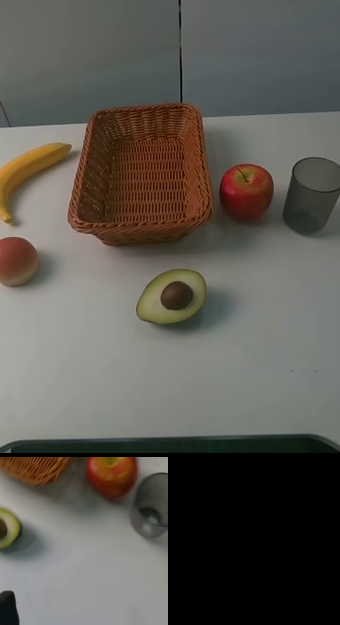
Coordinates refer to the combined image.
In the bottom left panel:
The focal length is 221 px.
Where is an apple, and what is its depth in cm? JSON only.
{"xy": [111, 470], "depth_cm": 31.5}
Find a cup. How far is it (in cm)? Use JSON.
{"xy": [160, 503], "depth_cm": 35.0}
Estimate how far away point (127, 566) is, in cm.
35.1
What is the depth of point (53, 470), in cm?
31.5
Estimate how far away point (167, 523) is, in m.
0.350
